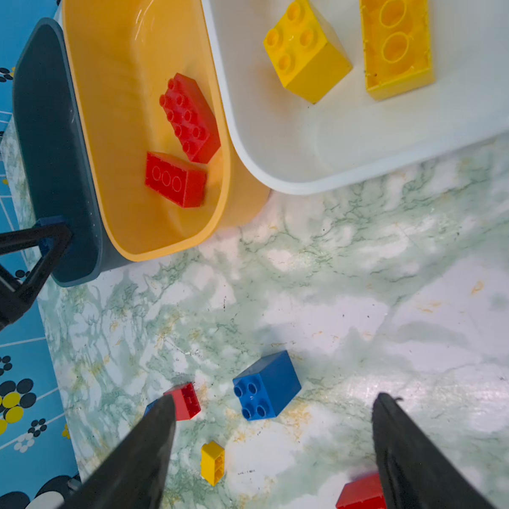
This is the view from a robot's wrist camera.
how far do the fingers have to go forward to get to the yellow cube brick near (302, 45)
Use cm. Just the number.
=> 12.0
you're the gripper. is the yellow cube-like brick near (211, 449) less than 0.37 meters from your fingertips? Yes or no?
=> Yes
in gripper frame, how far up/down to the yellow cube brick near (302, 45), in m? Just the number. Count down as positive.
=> -0.110
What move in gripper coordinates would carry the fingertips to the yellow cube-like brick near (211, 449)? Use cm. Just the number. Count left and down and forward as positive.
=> (6.2, 22.7, 11.8)
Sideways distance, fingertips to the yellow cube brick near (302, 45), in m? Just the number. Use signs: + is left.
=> -0.018
